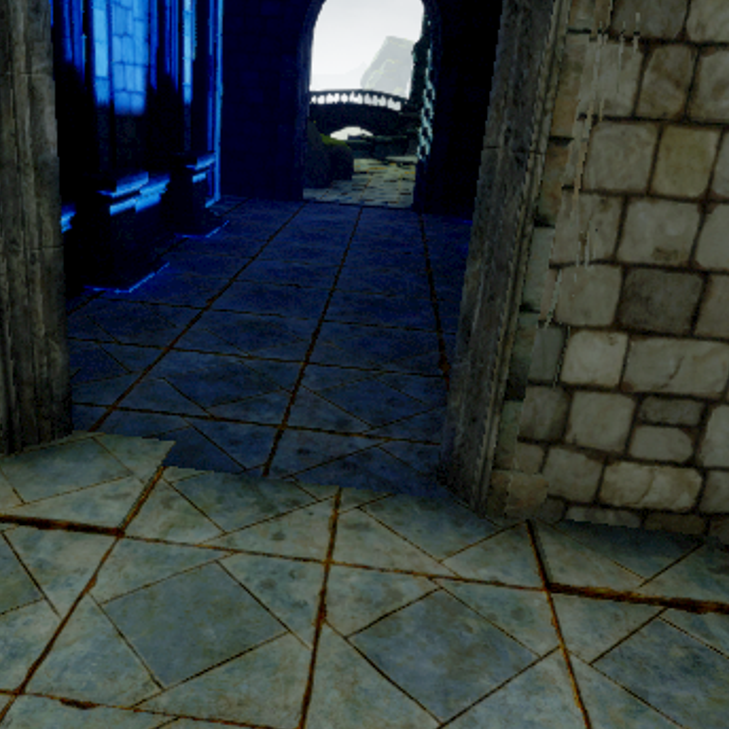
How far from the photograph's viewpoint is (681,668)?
306cm

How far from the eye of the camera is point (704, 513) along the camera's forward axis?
3.91 m

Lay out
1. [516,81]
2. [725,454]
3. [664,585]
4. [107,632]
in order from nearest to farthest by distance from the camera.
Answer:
1. [107,632]
2. [516,81]
3. [664,585]
4. [725,454]

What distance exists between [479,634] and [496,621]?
13 centimetres

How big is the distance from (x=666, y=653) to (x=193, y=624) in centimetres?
207

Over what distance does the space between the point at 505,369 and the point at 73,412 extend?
2.92 metres

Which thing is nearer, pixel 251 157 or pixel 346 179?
pixel 251 157

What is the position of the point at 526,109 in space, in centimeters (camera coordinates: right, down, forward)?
(78, -125, 327)

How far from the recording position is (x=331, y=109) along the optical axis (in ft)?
188

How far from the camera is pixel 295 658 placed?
2860 millimetres

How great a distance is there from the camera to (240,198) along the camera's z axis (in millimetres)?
14081

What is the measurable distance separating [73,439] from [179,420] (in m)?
0.70

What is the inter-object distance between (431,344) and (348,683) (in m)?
4.11

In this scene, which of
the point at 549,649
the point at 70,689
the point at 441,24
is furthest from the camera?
the point at 441,24

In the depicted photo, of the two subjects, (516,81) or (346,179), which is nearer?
(516,81)

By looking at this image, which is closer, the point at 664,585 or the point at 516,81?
the point at 516,81

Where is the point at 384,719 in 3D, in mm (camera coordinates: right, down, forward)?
(67, 1326, 2640)

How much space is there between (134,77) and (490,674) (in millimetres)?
8592

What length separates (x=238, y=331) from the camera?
20.9 feet

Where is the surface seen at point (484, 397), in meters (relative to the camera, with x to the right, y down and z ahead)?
(0.65, 0.17, 3.82)

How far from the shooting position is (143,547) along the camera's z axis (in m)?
3.39

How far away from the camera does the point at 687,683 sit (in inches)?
117

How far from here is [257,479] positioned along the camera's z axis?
4.07 metres
